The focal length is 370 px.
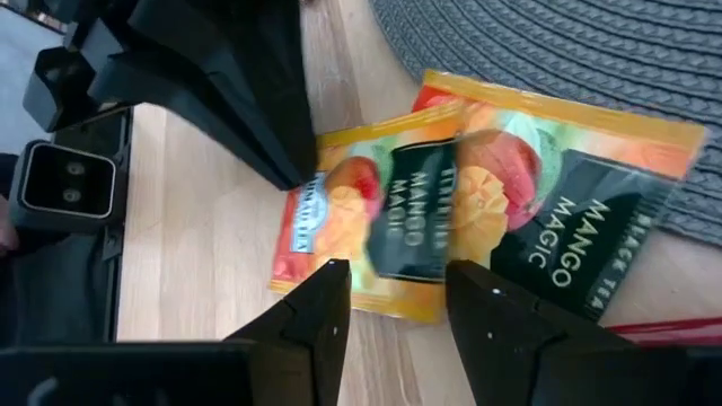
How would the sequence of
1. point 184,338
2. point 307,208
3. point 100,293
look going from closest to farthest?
point 307,208, point 184,338, point 100,293

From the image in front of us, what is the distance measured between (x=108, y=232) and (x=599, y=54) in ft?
0.88

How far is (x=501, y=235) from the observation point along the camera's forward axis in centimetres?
9.7

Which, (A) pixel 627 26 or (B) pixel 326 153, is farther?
(B) pixel 326 153

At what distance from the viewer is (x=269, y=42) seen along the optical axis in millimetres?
124

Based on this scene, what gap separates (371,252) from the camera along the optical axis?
119 mm

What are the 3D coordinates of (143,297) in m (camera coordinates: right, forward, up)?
(-0.120, 0.199, -0.051)

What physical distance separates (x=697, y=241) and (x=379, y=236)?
7.8cm

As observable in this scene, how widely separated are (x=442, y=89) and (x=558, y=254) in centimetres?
6.1

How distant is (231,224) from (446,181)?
0.10 metres

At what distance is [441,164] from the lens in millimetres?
110

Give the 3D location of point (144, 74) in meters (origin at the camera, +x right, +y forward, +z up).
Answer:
(-0.073, 0.121, 0.043)

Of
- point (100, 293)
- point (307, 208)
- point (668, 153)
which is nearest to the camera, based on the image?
point (668, 153)

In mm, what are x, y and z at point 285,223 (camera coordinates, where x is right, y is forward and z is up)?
(-30, 146, -8)

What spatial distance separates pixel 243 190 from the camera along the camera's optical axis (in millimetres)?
168

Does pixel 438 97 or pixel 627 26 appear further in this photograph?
pixel 438 97

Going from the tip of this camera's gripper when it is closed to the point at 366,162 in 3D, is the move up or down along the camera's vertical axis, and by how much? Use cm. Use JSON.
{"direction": "up", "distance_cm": 3.3}

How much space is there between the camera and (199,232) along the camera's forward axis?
0.593 feet

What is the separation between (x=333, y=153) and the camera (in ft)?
0.46

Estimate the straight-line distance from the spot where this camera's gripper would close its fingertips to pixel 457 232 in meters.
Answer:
0.02

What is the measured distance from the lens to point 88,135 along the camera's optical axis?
24.9cm

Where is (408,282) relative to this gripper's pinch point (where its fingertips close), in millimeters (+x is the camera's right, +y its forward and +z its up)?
(4, 0, -5)

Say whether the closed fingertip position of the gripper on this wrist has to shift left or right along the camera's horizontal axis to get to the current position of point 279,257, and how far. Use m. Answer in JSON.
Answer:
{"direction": "left", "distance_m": 0.043}

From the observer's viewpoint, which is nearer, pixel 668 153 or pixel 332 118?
pixel 668 153

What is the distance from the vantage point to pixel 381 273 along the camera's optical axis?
116 mm

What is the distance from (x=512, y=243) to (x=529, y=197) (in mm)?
13

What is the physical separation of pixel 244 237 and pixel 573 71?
0.14 meters
